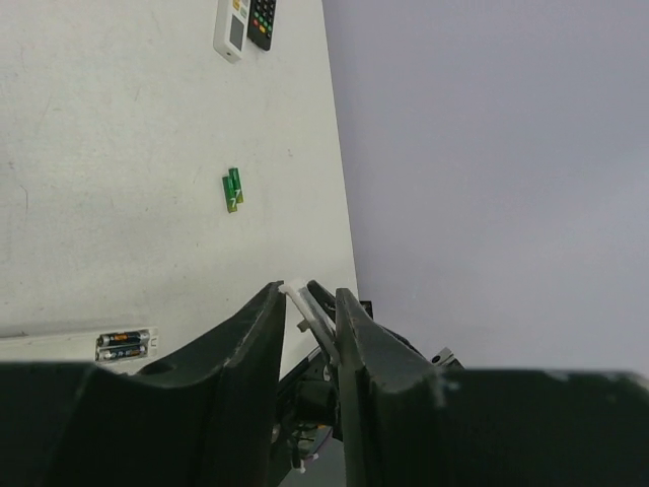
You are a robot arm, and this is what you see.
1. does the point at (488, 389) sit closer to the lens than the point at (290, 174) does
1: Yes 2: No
1
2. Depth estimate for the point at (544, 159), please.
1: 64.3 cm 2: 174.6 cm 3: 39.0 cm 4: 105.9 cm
1
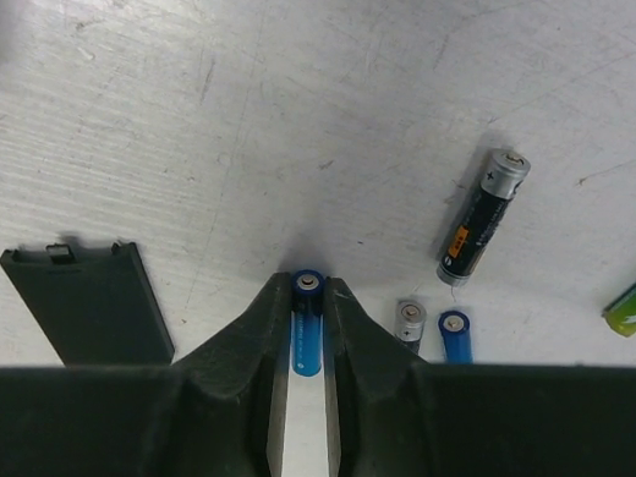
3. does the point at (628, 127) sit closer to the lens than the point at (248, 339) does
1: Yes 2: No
2
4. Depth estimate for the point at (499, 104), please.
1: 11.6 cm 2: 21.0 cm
1
